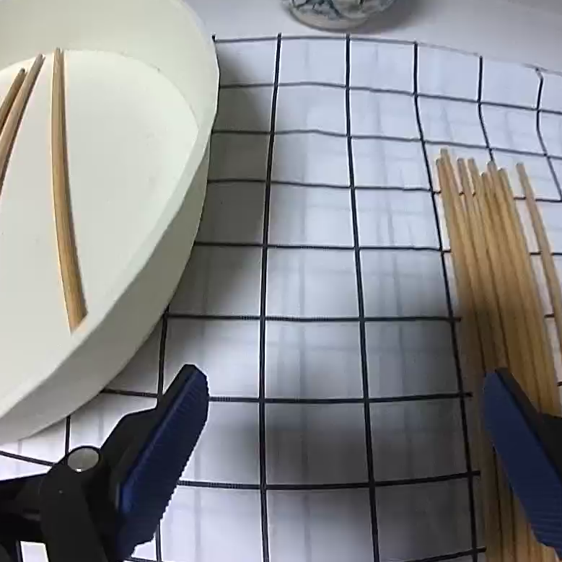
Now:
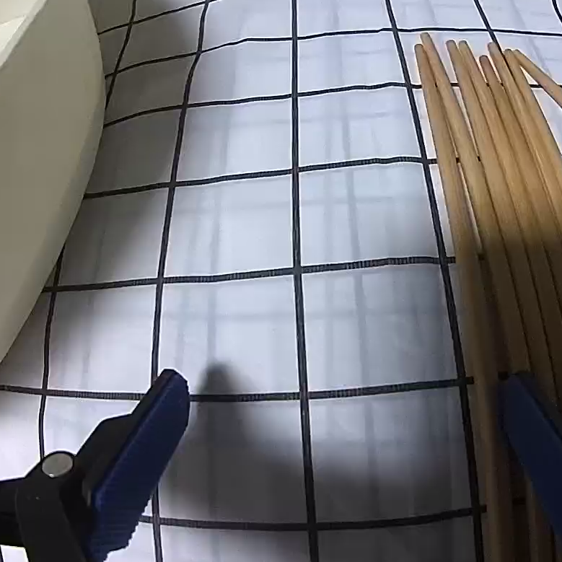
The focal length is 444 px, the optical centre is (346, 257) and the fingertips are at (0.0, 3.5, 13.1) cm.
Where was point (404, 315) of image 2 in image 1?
[428, 353]
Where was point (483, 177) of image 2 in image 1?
[477, 265]
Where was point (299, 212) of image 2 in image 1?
[361, 279]
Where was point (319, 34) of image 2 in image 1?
[367, 136]
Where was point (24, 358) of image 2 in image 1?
[141, 369]
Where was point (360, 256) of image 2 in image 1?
[402, 313]
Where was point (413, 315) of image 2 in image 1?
[433, 353]
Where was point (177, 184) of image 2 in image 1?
[269, 246]
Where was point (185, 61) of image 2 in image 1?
[262, 139]
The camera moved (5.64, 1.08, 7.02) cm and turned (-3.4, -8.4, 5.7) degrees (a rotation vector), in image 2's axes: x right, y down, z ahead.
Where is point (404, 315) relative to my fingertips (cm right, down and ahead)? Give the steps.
Same point in image 1: (428, 353)
Lens distortion: small
Without the rotation = (428, 353) rotated by (3.4, 8.4, -5.7) degrees = (505, 317)
Parallax in x = 505 − 404 = 101 px
Pixels from centre = 505 − 346 = 159 px
Depth = (focal length × move right − pixels from centre × move ahead) ÷ parallax = (444 × 5.64 − 159 × 7.02) ÷ 101 = (2504.16 − 1116.18) ÷ 101 = 1387.98 ÷ 101 = 13.7 cm
Right of the camera = (x − centre x) × depth ÷ focal length = (404 − 346) × 13.7 ÷ 444 = 1.8 cm
Down from the camera = (y − centre y) × depth ÷ focal length = (315 − 257) × 13.7 ÷ 444 = 1.8 cm
From the fingertips = (right, down, depth) − fingertips = (1.8, 1.8, 13.7) − (0.0, 3.5, 13.1) = (1.8, -1.7, 0.6) cm
Would closing now pinch that exact spot? maybe
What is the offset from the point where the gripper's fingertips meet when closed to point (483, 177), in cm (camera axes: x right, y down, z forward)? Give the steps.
Same point in image 1: (477, 265)
Lens distortion: small
Without the rotation = (477, 265) rotated by (3.4, 8.4, -5.7) degrees = (551, 221)
Parallax in x = 551 − 483 = 68 px
Pixels from centre = 551 − 346 = 205 px
Depth = (focal length × move right − pixels from centre × move ahead) ÷ parallax = (444 × 5.64 − 205 × 7.02) ÷ 68 = (2504.16 − 1439.1) ÷ 68 = 1065.06 ÷ 68 = 15.7 cm
Right of the camera ≈ 5.0 cm
Down from the camera ≈ -2.9 cm
From the fingertips = (right, down, depth) − fingertips = (5.0, -2.9, 15.7) − (0.0, 3.5, 13.1) = (5.0, -6.4, 2.6) cm
Would closing now pinch that exact spot? no
